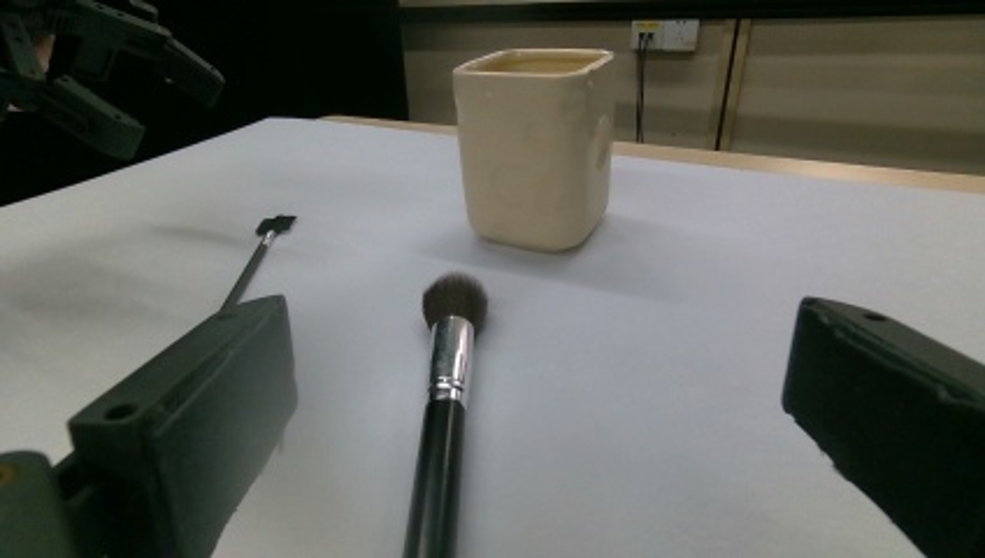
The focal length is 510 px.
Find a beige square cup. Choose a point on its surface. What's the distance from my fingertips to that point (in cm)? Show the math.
Where the fingertips would meet: at (531, 307), depth: about 11.2 cm
Beige square cup: at (535, 101), depth: about 26.7 cm
Forward = object depth - fingertip depth = 26.7 - 11.2 = 15.5 cm
Right of the fingertips: about 1.4 cm
Down from the fingertips: about -10.0 cm
Straight-line distance = sqrt(forward^2 + right^2 + down^2) = sqrt(15.5^2 + 1.4^2 + (-10.0)^2) = 18.5 cm
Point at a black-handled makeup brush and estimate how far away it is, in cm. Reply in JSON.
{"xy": [456, 303], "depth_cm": 24.4}
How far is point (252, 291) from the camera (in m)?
0.309
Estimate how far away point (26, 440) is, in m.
0.219
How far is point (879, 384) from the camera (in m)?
0.072
